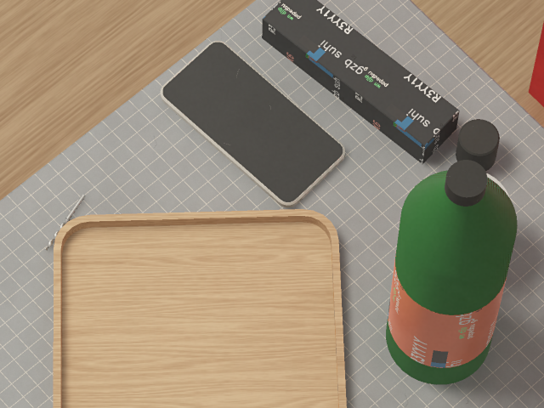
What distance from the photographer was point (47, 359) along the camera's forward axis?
2110 millimetres

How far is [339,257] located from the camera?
213.2cm

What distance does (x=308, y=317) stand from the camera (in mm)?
2124

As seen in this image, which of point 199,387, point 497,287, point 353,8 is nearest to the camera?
point 497,287

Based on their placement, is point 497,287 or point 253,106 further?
point 253,106

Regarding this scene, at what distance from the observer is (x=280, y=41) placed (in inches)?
86.94

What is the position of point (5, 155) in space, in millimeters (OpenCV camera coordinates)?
(-322, -59, 3070)

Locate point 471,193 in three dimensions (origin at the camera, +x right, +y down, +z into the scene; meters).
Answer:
(0.144, -0.008, 1.833)

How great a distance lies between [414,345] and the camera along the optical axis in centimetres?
204.2

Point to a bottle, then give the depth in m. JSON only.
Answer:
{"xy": [450, 274], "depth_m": 1.891}

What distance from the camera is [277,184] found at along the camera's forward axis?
2168 mm

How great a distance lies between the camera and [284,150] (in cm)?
218.1

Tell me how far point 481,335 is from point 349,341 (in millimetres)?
137

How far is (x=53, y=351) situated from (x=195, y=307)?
12.4cm

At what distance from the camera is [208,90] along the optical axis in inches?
86.80

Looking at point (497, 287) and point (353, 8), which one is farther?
point (353, 8)

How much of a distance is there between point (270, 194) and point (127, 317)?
0.163 m

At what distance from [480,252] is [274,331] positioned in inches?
11.46
